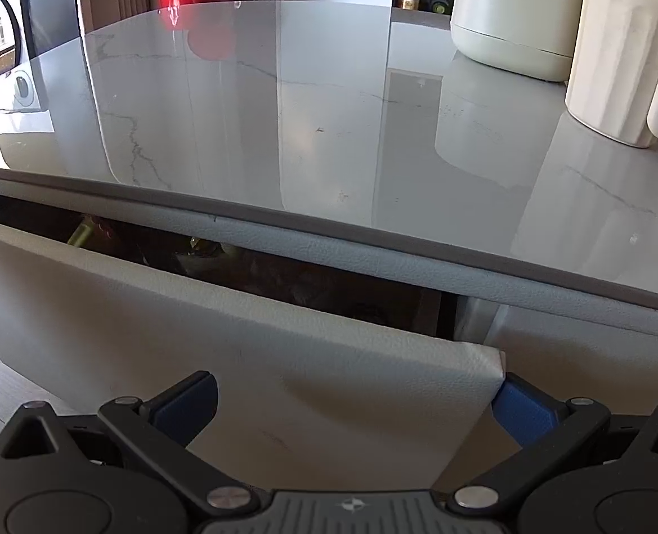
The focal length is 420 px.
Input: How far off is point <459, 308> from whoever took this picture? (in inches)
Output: 6 in
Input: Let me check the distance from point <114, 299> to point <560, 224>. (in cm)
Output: 17 cm
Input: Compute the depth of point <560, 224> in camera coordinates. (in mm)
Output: 148 mm
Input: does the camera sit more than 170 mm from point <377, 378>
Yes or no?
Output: no
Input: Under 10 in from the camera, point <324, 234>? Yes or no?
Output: yes
